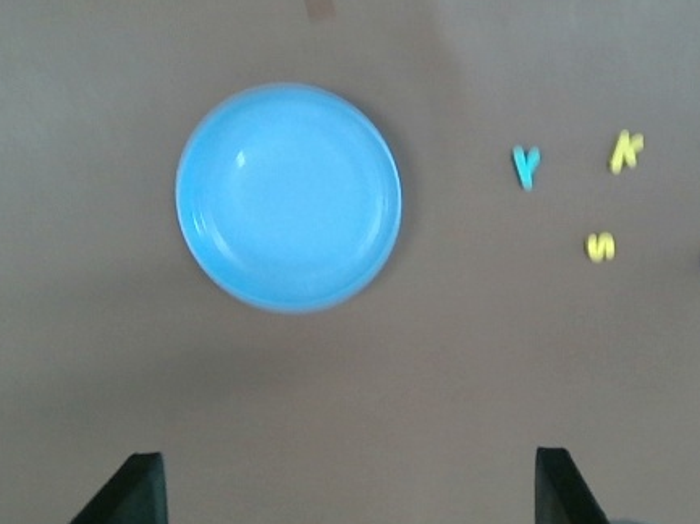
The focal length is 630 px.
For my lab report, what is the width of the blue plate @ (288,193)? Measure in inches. 7.7
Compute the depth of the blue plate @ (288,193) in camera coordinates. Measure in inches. 22.3
